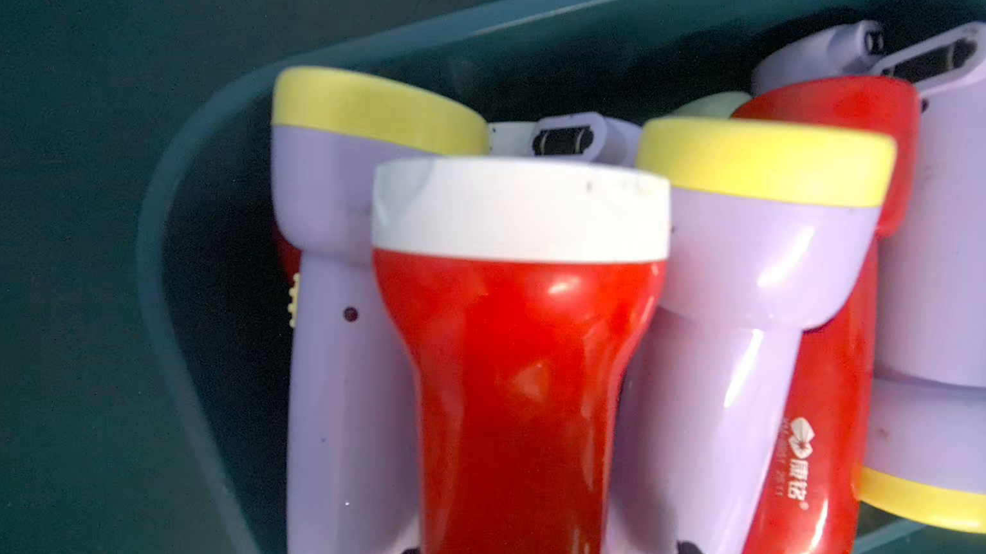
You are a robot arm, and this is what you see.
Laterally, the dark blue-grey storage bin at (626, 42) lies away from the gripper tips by 2 centimetres to the right.
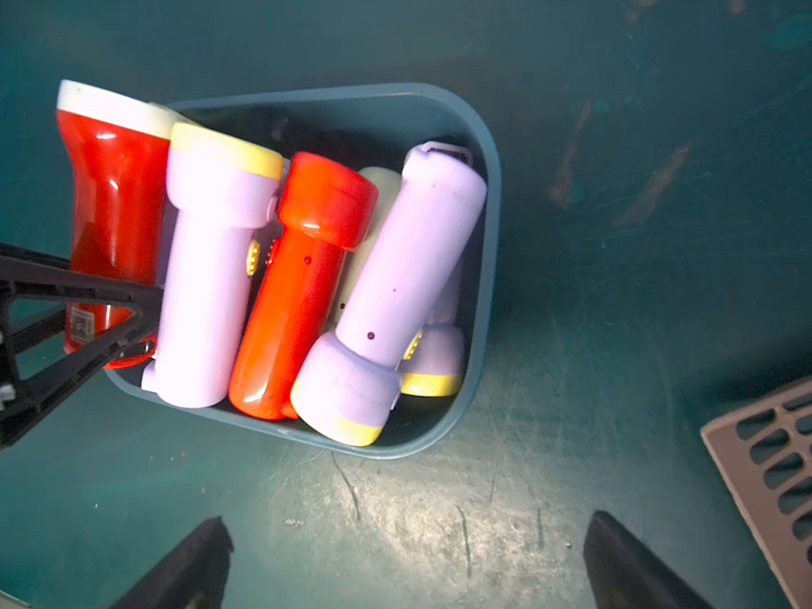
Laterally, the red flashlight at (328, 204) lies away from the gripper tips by 4 centimetres to the left.
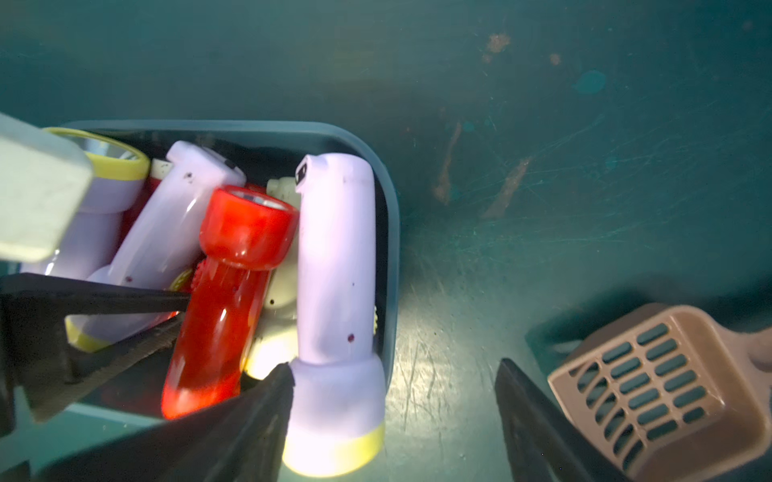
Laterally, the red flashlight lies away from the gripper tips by 7 centimetres to the left.
